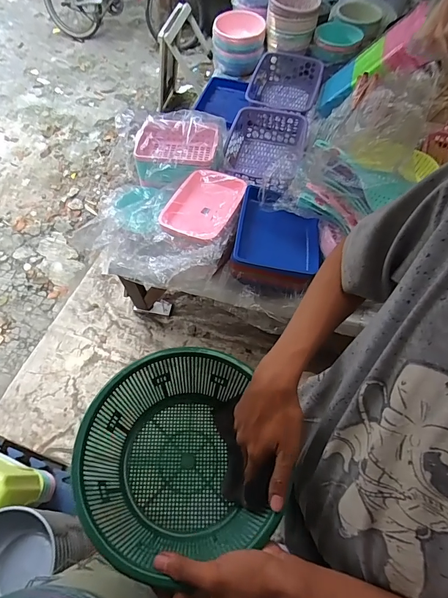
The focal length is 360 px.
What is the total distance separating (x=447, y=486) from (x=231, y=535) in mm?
310

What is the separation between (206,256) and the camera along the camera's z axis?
3.544ft

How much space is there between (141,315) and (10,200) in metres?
1.115

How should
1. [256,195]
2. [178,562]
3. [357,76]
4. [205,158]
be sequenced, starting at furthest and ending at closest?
1. [357,76]
2. [205,158]
3. [256,195]
4. [178,562]

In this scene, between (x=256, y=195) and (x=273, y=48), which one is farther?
(x=273, y=48)

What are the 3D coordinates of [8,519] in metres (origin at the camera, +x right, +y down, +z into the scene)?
(-0.443, 0.455, 0.737)

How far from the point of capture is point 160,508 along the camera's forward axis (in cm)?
50.5

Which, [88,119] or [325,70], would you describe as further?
[88,119]

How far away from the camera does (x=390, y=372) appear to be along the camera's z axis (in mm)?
326

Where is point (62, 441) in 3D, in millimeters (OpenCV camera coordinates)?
(-625, 549, 1380)

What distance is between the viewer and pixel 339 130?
1.397 metres

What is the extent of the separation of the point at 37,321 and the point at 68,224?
1.916 ft

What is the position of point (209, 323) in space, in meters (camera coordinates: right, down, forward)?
(-0.066, 0.111, 1.640)

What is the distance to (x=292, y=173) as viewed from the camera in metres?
1.116

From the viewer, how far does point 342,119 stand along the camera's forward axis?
1407 mm

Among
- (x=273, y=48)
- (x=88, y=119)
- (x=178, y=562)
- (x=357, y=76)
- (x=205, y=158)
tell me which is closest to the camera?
(x=178, y=562)

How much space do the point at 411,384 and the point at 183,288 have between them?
0.939m

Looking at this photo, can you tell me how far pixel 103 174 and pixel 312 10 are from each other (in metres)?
1.355

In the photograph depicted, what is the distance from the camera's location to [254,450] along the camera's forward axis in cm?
42.2

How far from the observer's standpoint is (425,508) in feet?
0.998

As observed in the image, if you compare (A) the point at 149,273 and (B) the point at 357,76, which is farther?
(B) the point at 357,76

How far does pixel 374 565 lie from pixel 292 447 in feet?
0.445

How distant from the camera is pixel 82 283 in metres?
1.747
